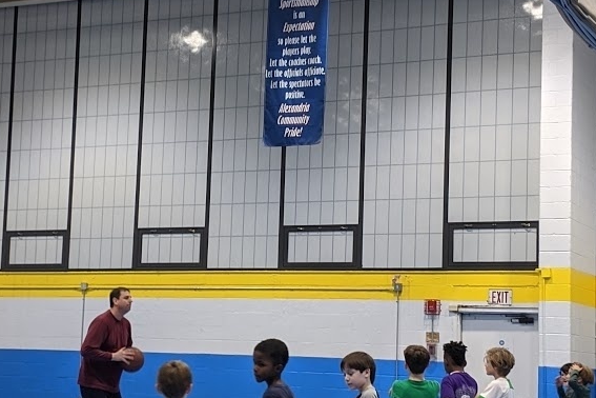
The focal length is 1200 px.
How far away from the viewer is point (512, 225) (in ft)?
59.5

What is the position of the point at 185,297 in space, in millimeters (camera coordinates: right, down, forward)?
(-1878, 1640, 20022)

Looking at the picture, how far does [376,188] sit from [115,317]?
670cm

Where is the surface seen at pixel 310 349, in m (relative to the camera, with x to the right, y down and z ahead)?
(0.20, 2.36, 19.05)

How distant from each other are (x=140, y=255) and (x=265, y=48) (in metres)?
4.14

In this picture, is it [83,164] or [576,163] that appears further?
[83,164]

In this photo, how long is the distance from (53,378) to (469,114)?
8.52 metres

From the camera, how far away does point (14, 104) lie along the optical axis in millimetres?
21975

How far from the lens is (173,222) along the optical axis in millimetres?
20346

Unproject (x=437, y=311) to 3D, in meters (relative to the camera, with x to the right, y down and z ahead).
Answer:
(2.09, 1.68, 18.18)

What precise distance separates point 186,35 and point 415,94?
431cm

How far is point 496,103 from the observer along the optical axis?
725 inches

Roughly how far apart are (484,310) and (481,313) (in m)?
0.14

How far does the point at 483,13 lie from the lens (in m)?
18.7

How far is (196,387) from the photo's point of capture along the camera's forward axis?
19.6 meters

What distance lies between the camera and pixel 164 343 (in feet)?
65.9

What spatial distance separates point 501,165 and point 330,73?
10.8 ft

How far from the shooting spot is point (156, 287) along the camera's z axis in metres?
20.3

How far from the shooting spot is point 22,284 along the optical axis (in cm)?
2132
